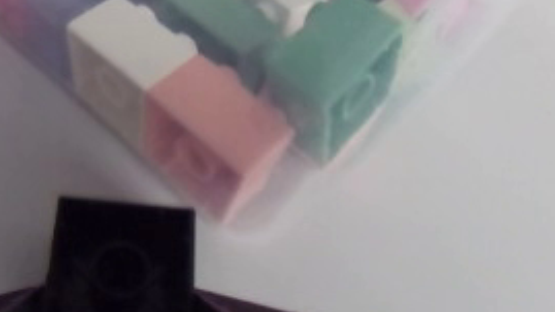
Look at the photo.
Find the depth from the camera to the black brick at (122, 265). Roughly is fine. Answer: 12 cm.
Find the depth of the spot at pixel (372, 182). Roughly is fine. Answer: 16 cm.
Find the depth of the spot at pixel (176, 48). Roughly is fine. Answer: 12 cm.
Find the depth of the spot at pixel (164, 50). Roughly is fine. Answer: 12 cm.
